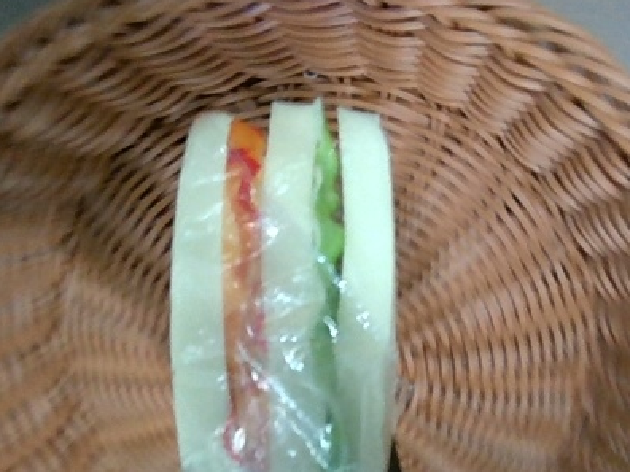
- the round reddish-brown basket @ 556,266 to pixel 171,455 straight line (centimetres): 17.9
- the wrapped sandwich @ 285,363 to pixel 26,253 dist (centimetres): 15.2
- viewer distance to the wrapped sandwich @ 285,363 (centimetres): 12.6
- pixel 338,296 depth estimate (centimetres): 13.0
- closest between the round reddish-brown basket @ 556,266 and pixel 73,425: round reddish-brown basket @ 556,266
